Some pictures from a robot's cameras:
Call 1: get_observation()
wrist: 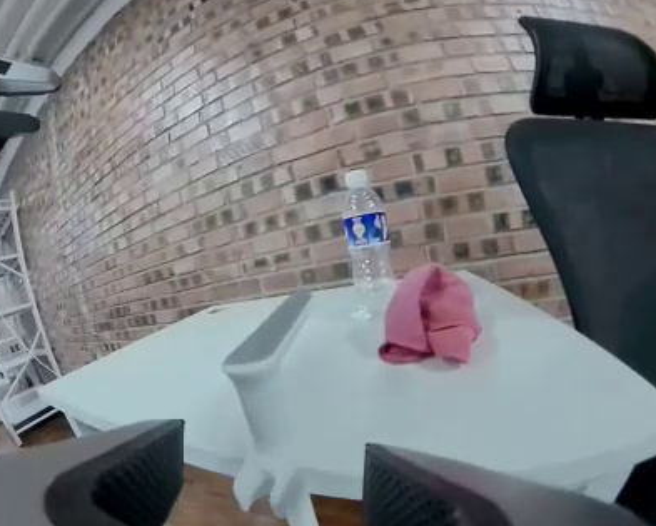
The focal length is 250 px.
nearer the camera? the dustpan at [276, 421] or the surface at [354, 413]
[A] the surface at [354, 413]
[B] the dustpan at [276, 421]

[B] the dustpan at [276, 421]

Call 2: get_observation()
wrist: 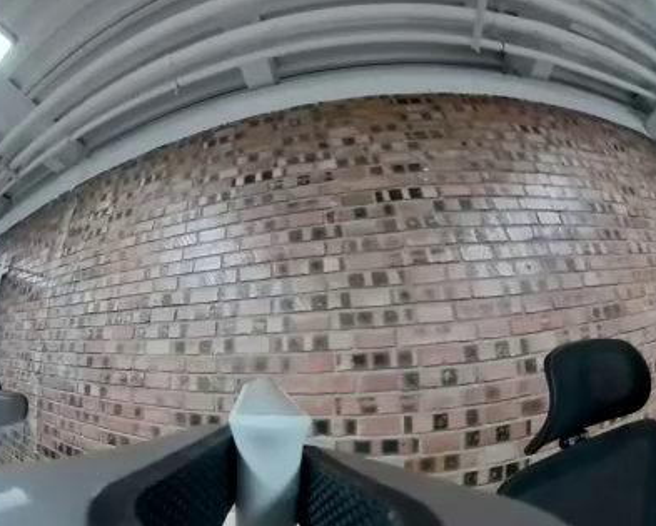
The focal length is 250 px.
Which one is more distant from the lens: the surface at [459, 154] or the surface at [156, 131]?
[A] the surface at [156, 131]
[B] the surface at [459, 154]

[A] the surface at [156, 131]

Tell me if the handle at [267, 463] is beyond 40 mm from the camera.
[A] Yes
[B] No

[A] Yes

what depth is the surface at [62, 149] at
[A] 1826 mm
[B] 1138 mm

[B] 1138 mm

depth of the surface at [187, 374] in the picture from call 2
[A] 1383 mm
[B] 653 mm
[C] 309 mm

[B] 653 mm

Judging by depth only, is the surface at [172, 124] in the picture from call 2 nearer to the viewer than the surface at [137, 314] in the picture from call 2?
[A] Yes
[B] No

[B] No

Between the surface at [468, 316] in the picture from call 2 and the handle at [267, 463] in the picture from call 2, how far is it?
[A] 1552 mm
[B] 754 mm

[B] 754 mm

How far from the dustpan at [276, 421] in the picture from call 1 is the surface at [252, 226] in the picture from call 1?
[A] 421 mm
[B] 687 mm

[B] 687 mm

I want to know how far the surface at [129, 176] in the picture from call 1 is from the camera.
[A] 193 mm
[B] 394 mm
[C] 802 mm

[C] 802 mm

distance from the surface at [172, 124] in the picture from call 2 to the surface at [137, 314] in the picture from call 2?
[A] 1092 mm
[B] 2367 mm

[A] 1092 mm

